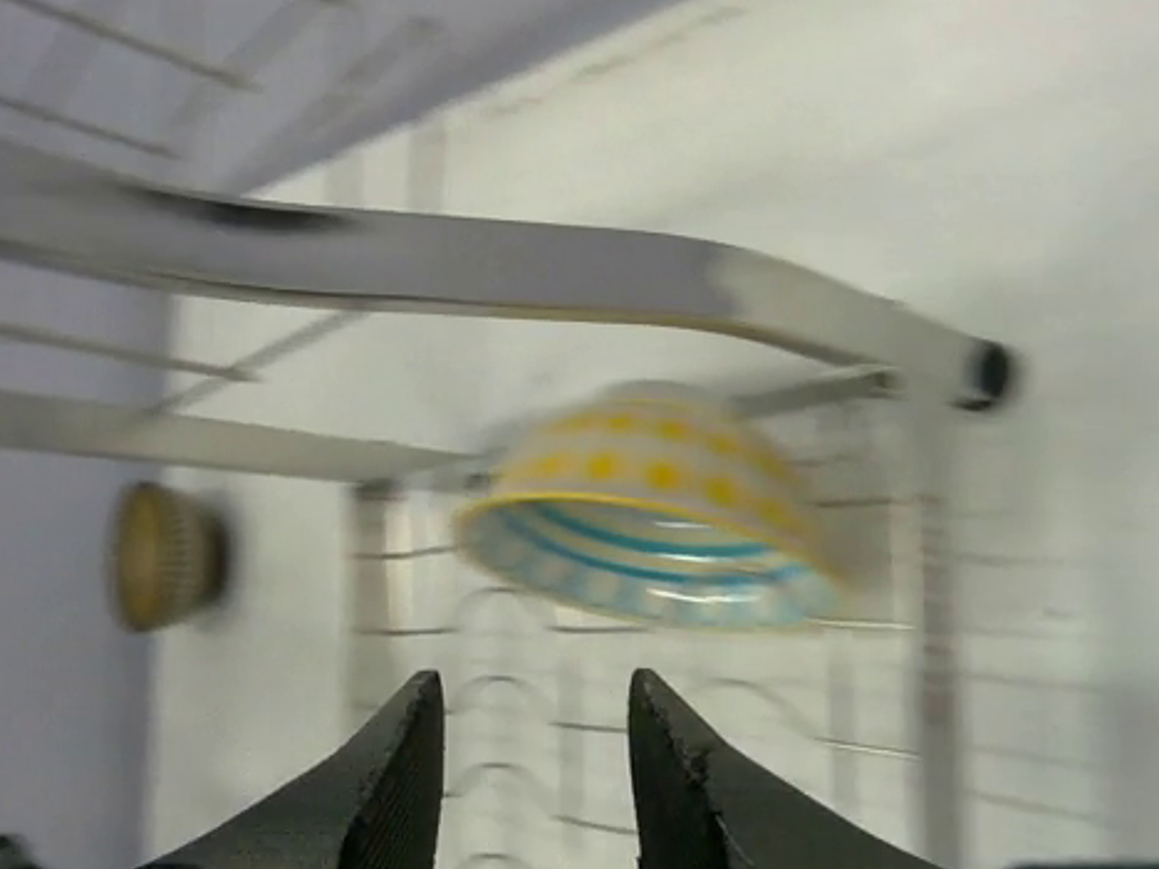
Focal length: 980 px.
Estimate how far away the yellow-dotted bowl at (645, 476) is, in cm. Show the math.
Real span ≈ 9.0 cm
Opposite edges: (492, 488), (812, 520)
Span in the image = √((812 - 492)² + (520 - 488)²) = 322 px
Distance = focal length · real span / span in the image = 980 · 9.0 / 322 = 27.4 cm
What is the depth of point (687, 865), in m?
0.089
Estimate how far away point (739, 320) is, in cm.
23.3
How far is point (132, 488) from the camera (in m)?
0.717
